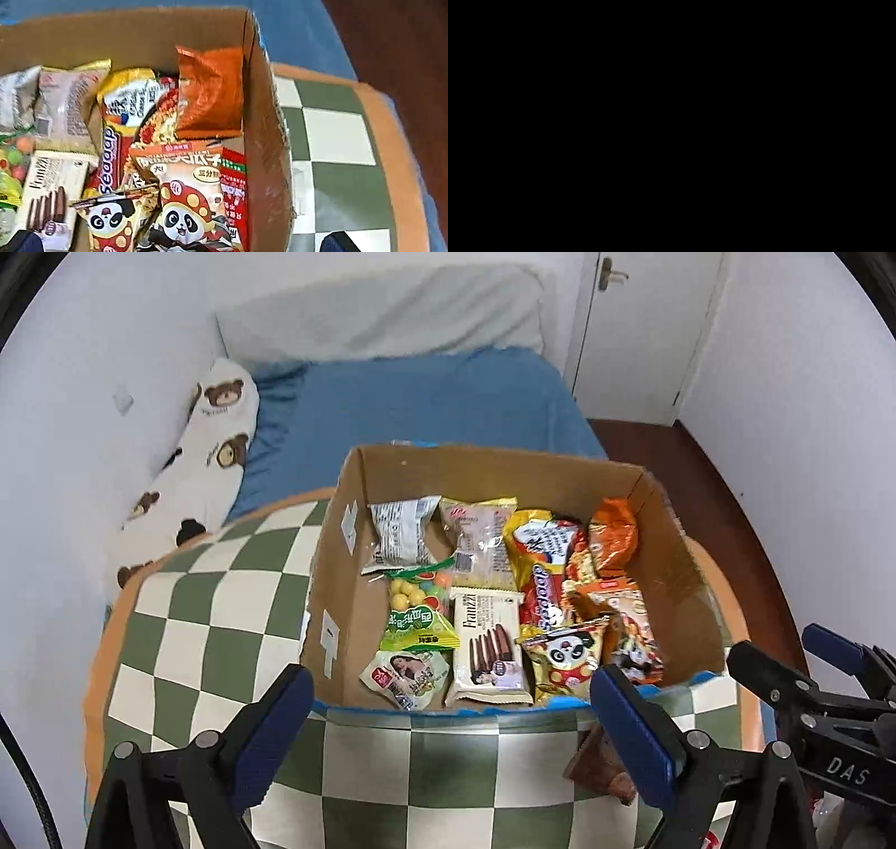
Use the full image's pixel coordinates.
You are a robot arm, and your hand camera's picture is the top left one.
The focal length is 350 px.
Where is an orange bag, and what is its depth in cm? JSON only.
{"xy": [211, 92], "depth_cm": 31.2}
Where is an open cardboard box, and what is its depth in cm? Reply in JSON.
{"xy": [272, 148], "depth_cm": 25.7}
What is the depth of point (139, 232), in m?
0.260
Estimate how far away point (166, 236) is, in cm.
24.0
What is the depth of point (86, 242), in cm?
29.3
